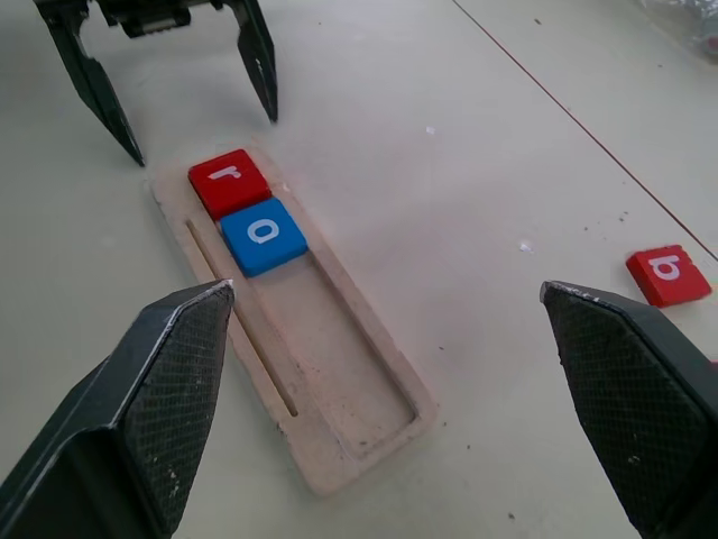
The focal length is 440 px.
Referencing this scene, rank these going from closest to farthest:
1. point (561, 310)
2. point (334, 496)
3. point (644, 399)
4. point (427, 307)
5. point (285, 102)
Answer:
point (644, 399) → point (561, 310) → point (334, 496) → point (427, 307) → point (285, 102)

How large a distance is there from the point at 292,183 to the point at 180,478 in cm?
18.2

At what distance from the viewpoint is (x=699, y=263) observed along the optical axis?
230 millimetres

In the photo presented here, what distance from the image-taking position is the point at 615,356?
74 mm

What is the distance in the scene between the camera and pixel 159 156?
23.7 cm

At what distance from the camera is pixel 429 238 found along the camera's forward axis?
0.223 meters

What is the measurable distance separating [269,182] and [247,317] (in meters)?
0.079

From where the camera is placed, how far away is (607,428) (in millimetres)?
76

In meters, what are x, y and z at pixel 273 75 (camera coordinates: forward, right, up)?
(0.247, -0.045, 0.108)

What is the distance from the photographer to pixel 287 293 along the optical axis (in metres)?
0.199

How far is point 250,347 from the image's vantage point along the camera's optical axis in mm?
184

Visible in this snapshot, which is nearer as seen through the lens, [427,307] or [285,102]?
[427,307]

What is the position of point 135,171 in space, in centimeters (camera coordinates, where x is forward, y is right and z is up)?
(23.1, -11.5, 5.1)

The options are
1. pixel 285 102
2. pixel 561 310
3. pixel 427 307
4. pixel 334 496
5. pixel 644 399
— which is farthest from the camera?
pixel 285 102

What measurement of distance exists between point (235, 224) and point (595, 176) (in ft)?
0.671

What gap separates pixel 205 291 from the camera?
88mm

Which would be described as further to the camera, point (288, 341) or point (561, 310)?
point (288, 341)

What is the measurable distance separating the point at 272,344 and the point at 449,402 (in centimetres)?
7.7

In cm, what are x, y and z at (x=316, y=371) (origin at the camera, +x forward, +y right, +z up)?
(18.2, -1.5, -4.2)

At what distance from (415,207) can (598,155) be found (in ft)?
0.409

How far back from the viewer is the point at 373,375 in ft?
0.604

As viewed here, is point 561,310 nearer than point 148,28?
Yes

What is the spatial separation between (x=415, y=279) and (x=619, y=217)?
0.413 feet
